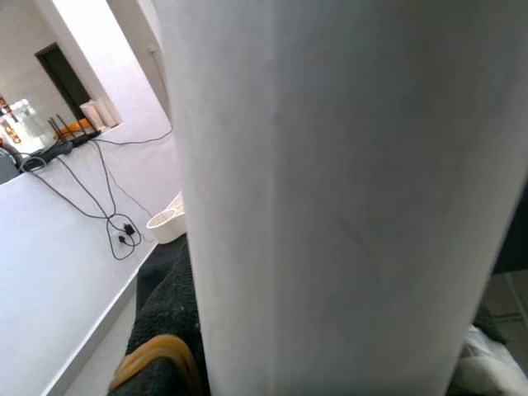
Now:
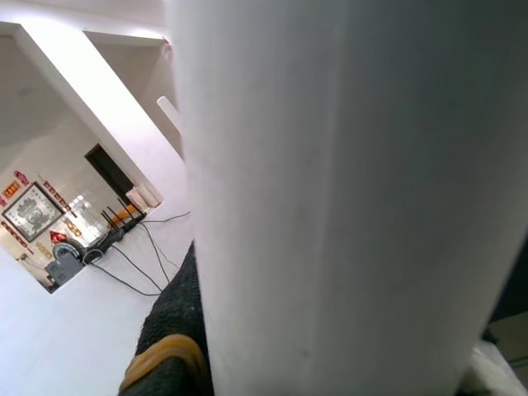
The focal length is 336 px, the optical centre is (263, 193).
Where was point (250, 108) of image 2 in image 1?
out of view
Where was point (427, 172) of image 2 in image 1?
out of view
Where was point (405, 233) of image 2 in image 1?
out of view
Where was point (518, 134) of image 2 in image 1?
out of view
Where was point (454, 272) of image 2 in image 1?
out of view
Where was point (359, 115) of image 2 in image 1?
out of view
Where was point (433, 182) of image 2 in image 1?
out of view
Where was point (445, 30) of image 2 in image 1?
out of view
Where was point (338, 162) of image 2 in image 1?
out of view
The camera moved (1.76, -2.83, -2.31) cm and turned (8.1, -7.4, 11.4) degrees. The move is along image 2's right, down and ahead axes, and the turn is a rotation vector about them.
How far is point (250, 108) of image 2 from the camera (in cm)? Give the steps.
Same point in image 1: out of view, so can't triangulate
Depth by eye ≈ 4.5 cm
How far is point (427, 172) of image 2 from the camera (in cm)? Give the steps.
Same point in image 1: out of view, so can't triangulate
Depth by eye ≈ 4.2 cm
